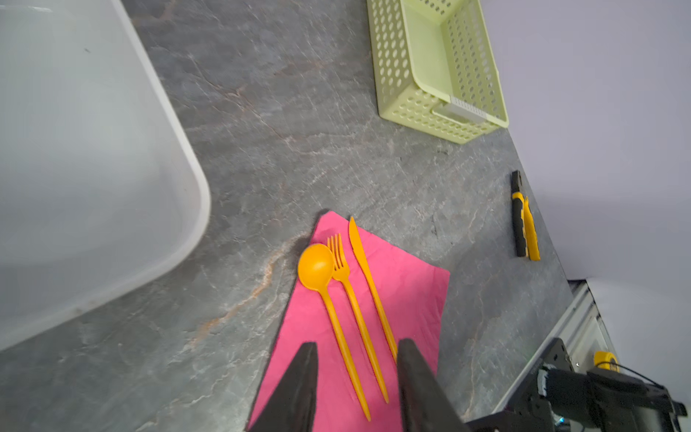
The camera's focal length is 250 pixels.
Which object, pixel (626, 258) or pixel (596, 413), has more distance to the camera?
pixel (626, 258)
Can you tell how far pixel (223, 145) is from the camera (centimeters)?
25.5
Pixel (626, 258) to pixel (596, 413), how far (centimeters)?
34.0
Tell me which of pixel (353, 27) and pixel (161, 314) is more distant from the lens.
pixel (353, 27)
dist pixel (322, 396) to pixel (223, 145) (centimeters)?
24.8
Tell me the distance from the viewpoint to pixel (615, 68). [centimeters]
45.6
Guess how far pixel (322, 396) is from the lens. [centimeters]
23.9
